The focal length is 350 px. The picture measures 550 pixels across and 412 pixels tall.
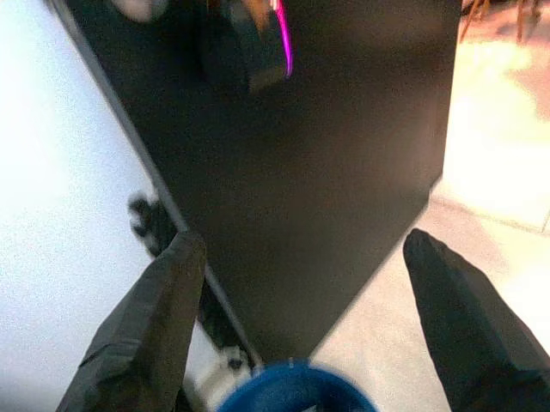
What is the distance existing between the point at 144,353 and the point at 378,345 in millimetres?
911

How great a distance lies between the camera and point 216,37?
1.144 feet

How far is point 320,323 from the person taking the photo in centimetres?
83.4

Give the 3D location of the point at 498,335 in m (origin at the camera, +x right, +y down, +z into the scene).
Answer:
(0.042, 0.024, 0.065)

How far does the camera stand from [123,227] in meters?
0.56

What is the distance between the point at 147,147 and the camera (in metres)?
0.38

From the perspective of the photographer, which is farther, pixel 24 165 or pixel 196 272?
pixel 24 165

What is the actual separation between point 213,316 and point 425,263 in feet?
2.17

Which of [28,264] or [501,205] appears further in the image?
[501,205]

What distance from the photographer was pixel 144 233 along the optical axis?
58.3 centimetres

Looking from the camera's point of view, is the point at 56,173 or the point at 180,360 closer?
the point at 180,360

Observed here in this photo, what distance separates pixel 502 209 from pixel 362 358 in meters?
0.69

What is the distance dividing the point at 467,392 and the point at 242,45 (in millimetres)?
336

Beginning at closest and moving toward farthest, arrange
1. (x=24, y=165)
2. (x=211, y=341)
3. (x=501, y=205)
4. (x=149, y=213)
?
(x=24, y=165), (x=149, y=213), (x=211, y=341), (x=501, y=205)

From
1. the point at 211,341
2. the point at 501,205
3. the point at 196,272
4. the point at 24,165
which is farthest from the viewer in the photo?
the point at 501,205

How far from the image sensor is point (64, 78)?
0.43m

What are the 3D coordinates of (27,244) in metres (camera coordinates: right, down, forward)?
(-0.338, 0.051, 0.470)

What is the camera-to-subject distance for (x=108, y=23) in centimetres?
31.4

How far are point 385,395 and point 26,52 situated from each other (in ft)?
2.92

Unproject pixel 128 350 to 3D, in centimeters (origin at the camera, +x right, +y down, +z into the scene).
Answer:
(-2.6, 2.5, 6.1)

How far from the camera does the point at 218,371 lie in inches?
33.81

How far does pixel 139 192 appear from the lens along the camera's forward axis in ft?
1.84
